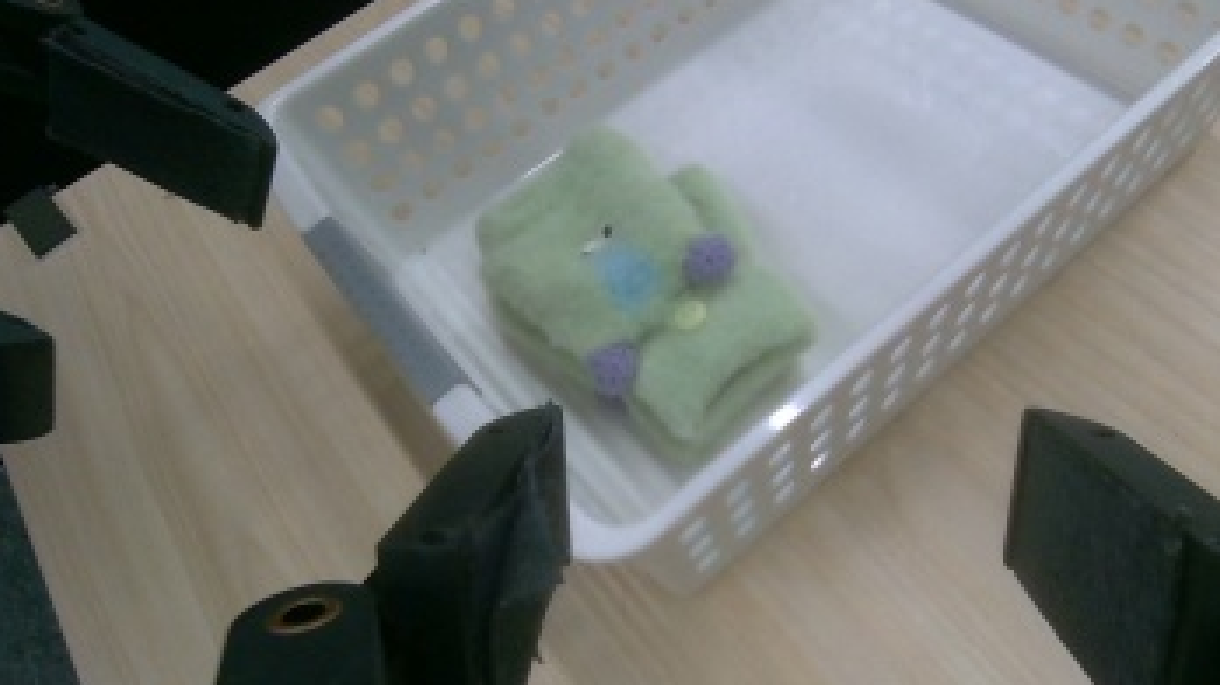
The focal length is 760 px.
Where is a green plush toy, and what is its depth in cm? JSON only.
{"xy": [634, 291], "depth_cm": 23.5}
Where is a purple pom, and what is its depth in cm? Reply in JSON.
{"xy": [711, 256], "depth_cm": 23.5}
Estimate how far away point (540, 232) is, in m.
0.254
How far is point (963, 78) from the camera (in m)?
0.316
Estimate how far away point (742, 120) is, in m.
0.326
